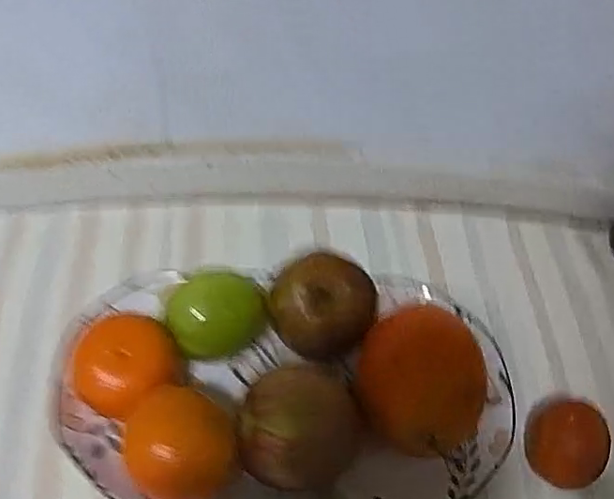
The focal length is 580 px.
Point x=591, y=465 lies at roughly 295mm from the camera.
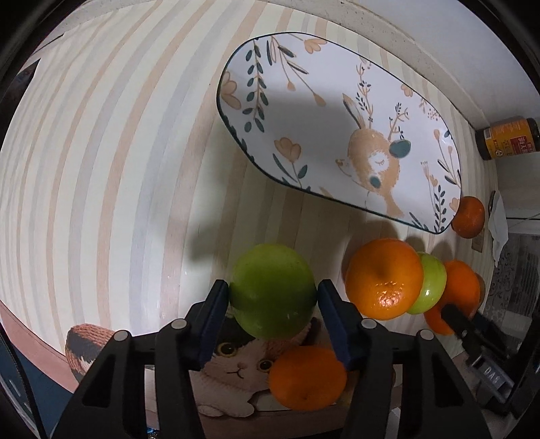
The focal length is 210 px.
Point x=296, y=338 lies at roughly 160mm from the camera.
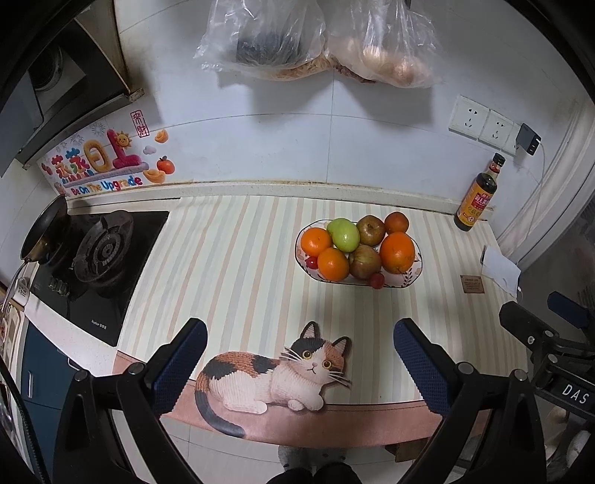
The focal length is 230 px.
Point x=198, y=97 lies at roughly 364mm from the camera.
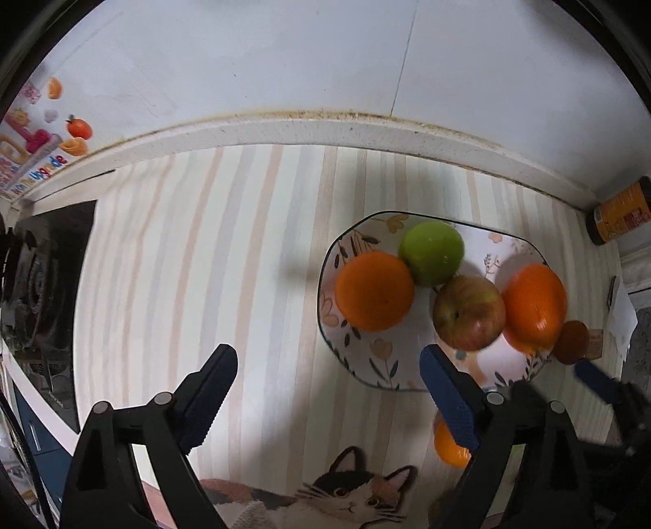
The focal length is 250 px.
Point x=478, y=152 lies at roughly 230mm from the camera.
